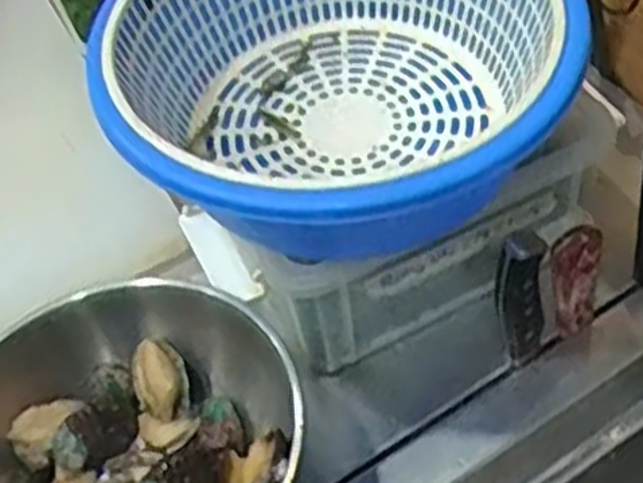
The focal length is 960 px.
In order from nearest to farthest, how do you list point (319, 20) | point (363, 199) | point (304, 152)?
point (363, 199), point (304, 152), point (319, 20)

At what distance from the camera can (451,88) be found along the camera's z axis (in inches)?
25.12

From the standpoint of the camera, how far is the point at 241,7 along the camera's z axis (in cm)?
67.3

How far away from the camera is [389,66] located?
658 millimetres

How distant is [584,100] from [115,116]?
31.4 cm

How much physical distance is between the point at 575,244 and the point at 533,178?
50mm

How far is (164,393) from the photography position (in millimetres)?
633

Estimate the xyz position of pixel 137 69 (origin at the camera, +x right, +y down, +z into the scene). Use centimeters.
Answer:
(-11.2, -10.5, 58.9)

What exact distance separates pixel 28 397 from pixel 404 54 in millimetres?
336

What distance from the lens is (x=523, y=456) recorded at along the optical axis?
621 millimetres

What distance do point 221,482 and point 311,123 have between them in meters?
0.23

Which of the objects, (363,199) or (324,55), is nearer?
(363,199)

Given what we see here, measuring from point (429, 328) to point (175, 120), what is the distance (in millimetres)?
231

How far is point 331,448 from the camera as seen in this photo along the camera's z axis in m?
0.69

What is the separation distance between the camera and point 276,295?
2.005 feet

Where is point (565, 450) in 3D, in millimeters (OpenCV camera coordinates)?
(159, 136, 618)

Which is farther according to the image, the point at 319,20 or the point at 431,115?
the point at 319,20

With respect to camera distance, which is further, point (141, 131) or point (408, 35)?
point (408, 35)

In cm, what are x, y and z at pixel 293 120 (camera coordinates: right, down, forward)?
(-1.8, -8.0, 63.5)

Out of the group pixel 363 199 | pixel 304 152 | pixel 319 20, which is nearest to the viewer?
pixel 363 199

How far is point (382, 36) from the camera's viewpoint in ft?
2.22

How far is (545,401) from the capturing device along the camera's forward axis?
634 mm

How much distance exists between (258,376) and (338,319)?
0.09 meters
